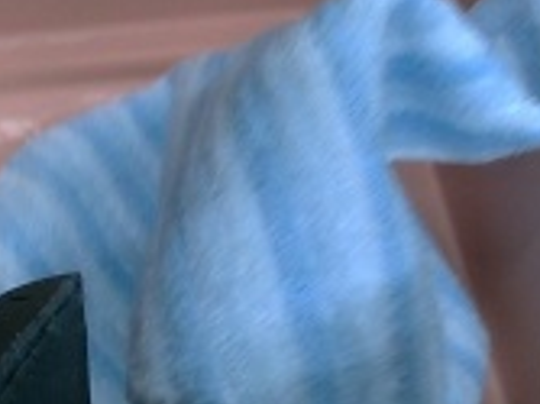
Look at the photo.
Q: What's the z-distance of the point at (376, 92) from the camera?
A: Around 14cm.
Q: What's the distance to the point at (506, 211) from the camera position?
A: I'd say 21cm.
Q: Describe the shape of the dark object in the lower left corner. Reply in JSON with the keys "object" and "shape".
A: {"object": "dark object in the lower left corner", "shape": "angular, with a pointed top corner"}
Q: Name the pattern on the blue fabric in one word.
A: Stripes
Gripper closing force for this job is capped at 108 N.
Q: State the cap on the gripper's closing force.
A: 108 N
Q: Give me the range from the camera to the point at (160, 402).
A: Roughly 13cm from the viewpoint.
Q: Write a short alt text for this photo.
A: A crumpled blue striped cloth hangs in front of a pinkish-brown surface, with a dark pointed object at the lower left.
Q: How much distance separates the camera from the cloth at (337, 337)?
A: I'd estimate 13cm.
